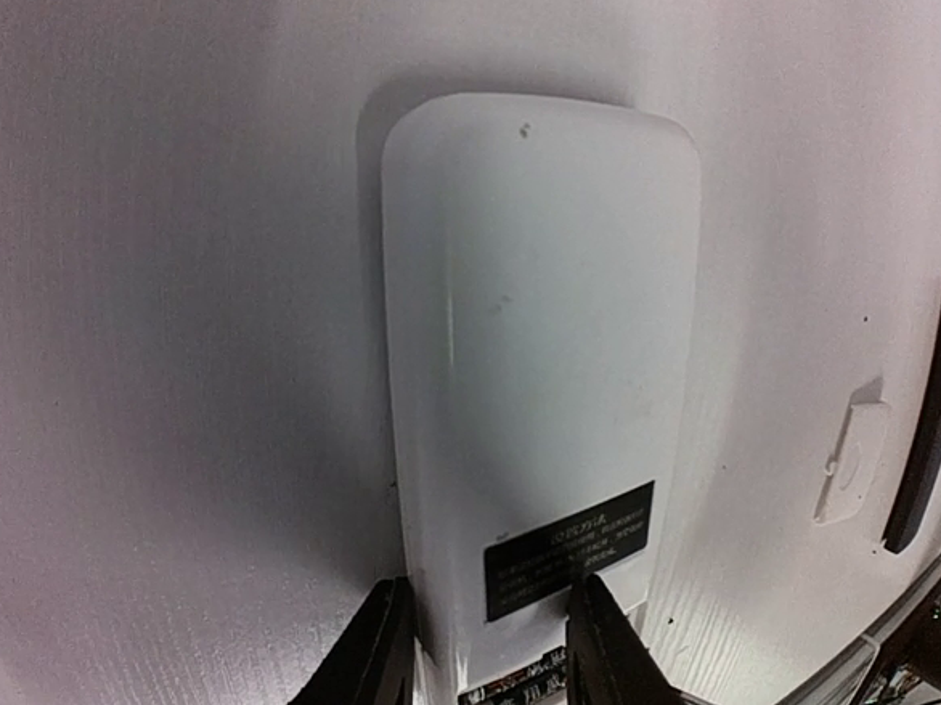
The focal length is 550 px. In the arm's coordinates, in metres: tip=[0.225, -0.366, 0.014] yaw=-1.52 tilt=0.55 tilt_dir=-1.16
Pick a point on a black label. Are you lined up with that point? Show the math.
Black label: pixel (537, 564)
Spot straight below the gripper: (486, 605)
Error right in the picture ≈ 0.007 m
Error up in the picture ≈ 0.013 m
Picture right, in the arm's axes = (cos(yaw), sin(yaw)) = (cos(-1.52), sin(-1.52)) = (0.051, -0.999)
Picture up, in the arm's axes = (-sin(yaw), cos(yaw)) = (0.999, 0.051)
Move = error right × picture right + error up × picture up = 0.007 × (0.051, -0.999) + 0.013 × (0.999, 0.051) = (0.013, -0.006) m
New position = tip + move = (0.225, -0.366) + (0.013, -0.006) = (0.238, -0.372) m
Distance to move = √(0.013² + (-0.006)²) = 0.014 m
Lined up (within 0.02 m)? 0.014 < 0.02, so yes
